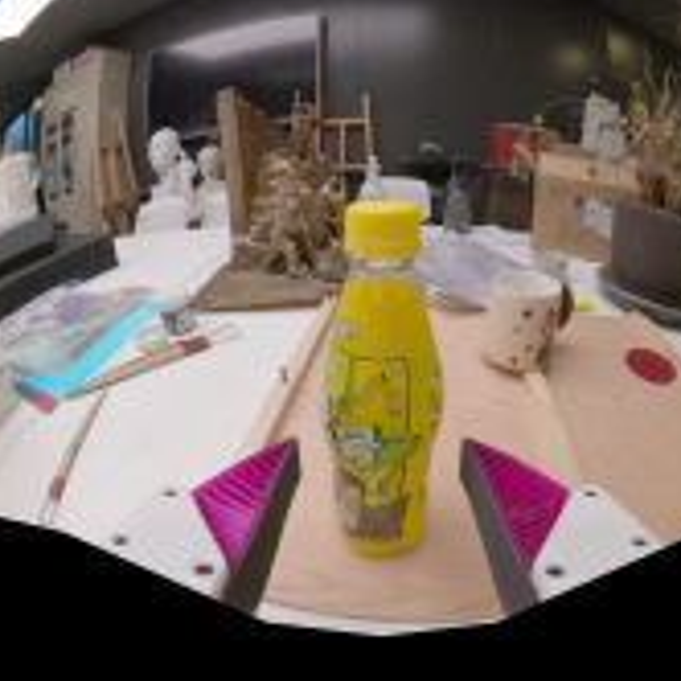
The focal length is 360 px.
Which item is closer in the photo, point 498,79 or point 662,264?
point 662,264

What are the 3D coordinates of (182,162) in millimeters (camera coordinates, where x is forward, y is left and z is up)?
(2159, 1174, 1233)

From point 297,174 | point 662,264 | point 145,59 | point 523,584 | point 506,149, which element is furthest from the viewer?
point 145,59

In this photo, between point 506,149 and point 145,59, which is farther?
point 145,59

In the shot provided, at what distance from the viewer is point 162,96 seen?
2.130 m

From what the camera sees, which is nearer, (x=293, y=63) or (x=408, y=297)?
(x=408, y=297)

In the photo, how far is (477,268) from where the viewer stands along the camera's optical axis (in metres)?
0.690

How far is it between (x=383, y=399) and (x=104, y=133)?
10.859 ft

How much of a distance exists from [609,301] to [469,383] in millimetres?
422

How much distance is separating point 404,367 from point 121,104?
3.530 meters

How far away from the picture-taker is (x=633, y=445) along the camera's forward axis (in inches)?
10.33

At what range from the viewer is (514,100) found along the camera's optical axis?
6.330ft

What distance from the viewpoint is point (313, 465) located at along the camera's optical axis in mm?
306

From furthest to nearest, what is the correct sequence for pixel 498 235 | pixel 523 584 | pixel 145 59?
pixel 145 59 → pixel 498 235 → pixel 523 584

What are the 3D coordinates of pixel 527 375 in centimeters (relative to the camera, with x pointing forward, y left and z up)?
(37.1, -21.1, -4.3)

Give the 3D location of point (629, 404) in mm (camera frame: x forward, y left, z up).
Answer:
(314, -334, -85)

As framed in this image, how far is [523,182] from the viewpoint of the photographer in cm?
182.7

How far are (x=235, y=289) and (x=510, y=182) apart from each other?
1939 mm

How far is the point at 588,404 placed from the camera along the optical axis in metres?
0.330

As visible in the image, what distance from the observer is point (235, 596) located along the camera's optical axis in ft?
0.234

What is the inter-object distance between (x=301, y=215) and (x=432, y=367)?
0.512 metres

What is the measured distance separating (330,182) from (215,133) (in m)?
2.232

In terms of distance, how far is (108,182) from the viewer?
2.247 metres
